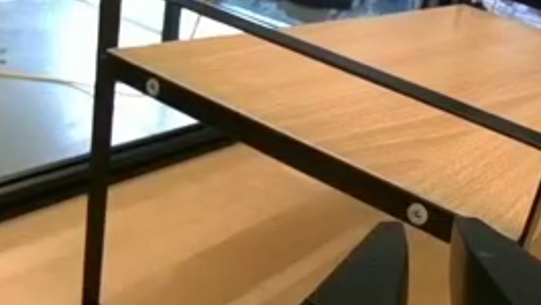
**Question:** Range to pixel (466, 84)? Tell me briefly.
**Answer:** The camera is 357 millimetres from pixel (466, 84).

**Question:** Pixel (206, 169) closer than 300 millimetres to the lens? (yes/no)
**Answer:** no

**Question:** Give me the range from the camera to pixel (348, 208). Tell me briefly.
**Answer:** 506 millimetres.

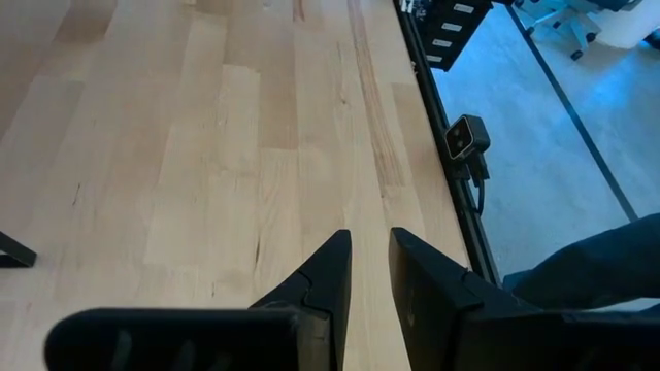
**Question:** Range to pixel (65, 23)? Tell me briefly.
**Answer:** The camera is 403 millimetres from pixel (65, 23).

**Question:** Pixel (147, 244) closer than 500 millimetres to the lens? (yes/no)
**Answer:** yes

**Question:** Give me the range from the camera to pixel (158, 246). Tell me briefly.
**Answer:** 302 millimetres.

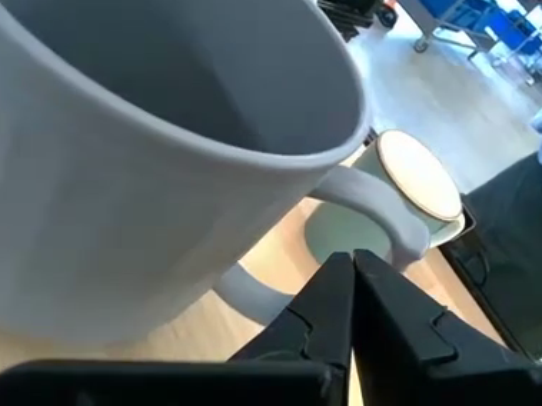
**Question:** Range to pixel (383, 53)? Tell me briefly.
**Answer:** The camera is 3220 millimetres from pixel (383, 53).

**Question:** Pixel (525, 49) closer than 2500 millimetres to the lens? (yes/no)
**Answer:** no

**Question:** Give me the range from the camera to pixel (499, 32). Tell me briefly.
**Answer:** 3797 millimetres.

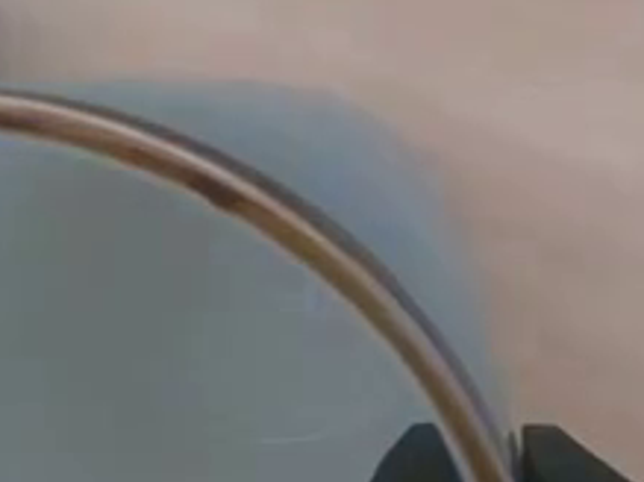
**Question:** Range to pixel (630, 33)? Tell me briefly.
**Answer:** The camera is 208 millimetres from pixel (630, 33).

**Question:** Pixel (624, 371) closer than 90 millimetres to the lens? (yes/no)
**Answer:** no

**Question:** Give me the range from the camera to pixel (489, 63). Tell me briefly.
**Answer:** 214 millimetres.

